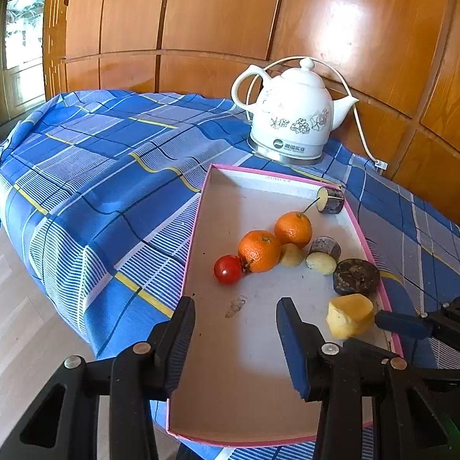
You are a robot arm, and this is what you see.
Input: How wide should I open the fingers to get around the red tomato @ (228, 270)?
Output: Approximately 24 mm.
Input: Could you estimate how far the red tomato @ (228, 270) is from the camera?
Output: Approximately 199 mm.
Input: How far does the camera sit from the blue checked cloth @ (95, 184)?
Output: Approximately 269 mm.
